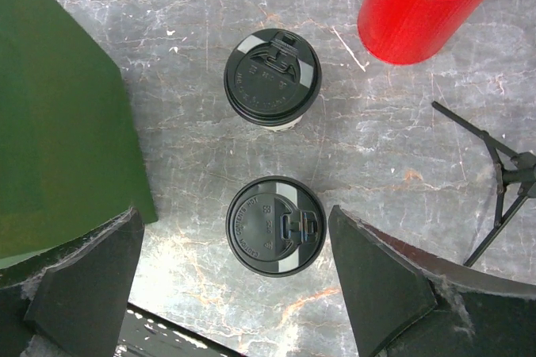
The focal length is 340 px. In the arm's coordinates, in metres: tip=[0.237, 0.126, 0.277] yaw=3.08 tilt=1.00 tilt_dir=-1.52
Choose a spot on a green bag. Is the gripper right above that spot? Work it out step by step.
Green bag: pixel (21, 136)
Going straight down, the gripper lands at: (268, 215)
Error right in the picture ≈ -0.139 m
Error up in the picture ≈ 0.050 m
Picture right, in the arm's axes = (cos(yaw), sin(yaw)) = (cos(3.08), sin(3.08)) = (-0.998, 0.062)
Picture up, in the arm's axes = (-sin(yaw), cos(yaw)) = (-0.062, -0.998)
Move = error right · picture right + error up · picture up = -0.139 · (-0.998, 0.062) + 0.050 · (-0.062, -0.998) = (0.136, -0.059) m
Target = tip + move = (0.237, 0.126) + (0.136, -0.059) = (0.373, 0.067) m
Length of the move = √(0.136² + (-0.059)²) = 0.148 m
Lined up (within 0.02 m)? 0.148 ≥ 0.02, so no
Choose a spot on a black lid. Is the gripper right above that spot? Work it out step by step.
Black lid: pixel (276, 218)
Going straight down, the gripper lands at: (268, 215)
Error right in the picture ≈ 0.006 m
Error up in the picture ≈ -0.003 m
Picture right, in the arm's axes = (cos(yaw), sin(yaw)) = (cos(3.08), sin(3.08)) = (-0.998, 0.062)
Picture up, in the arm's axes = (-sin(yaw), cos(yaw)) = (-0.062, -0.998)
Move = error right · picture right + error up · picture up = 0.006 · (-0.998, 0.062) + (-0.003) · (-0.062, -0.998) = (-0.006, 0.003) m
Target = tip + move = (0.237, 0.126) + (-0.006, 0.003) = (0.231, 0.129) m
Length of the move = √((-0.006)² + 0.003²) = 0.007 m
Lined up (within 0.02 m)? 0.007 < 0.02, so yes
